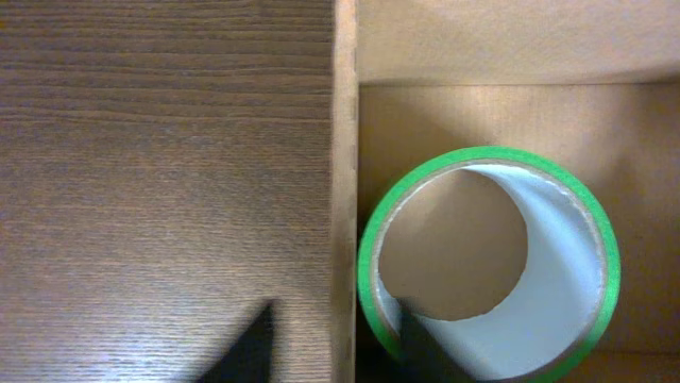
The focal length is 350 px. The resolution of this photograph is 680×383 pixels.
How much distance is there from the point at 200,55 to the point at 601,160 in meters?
0.205

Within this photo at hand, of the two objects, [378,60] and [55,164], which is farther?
[55,164]

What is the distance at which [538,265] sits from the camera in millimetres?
157

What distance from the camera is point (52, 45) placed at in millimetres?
180

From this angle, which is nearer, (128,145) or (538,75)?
(538,75)

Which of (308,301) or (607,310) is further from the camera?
(308,301)

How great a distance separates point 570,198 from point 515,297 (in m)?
0.065

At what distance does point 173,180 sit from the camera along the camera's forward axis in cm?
17.9

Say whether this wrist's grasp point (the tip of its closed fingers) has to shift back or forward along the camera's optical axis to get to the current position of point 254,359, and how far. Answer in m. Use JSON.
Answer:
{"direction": "back", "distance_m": 0.021}

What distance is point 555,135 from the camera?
0.540 feet

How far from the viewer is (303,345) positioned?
0.588ft

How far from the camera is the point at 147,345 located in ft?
0.604

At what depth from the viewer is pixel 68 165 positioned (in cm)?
18.3

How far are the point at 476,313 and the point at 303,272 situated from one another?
8.9 cm

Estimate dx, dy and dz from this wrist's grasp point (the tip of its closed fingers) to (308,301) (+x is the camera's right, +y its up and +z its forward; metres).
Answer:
(-0.016, -0.023, 0.083)

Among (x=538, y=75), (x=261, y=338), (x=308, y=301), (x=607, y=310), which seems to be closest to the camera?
(x=261, y=338)

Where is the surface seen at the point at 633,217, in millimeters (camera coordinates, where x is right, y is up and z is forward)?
(141, -12, 164)

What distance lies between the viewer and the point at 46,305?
187mm

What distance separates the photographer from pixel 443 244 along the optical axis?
0.170 meters

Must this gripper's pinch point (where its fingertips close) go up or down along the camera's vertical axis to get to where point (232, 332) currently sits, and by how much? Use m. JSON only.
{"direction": "down", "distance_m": 0.040}

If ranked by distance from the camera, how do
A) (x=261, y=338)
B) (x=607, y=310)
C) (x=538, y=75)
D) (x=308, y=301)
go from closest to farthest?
(x=261, y=338)
(x=607, y=310)
(x=538, y=75)
(x=308, y=301)

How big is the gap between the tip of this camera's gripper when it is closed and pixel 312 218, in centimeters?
8.4

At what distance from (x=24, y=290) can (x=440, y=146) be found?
9.26 inches

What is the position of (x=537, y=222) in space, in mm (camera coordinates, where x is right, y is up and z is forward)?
(88, -14, 154)

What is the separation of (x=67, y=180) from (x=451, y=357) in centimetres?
20.9

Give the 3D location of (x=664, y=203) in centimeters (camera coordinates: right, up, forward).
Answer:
(15.5, -0.5, 16.4)

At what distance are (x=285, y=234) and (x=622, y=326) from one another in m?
0.172
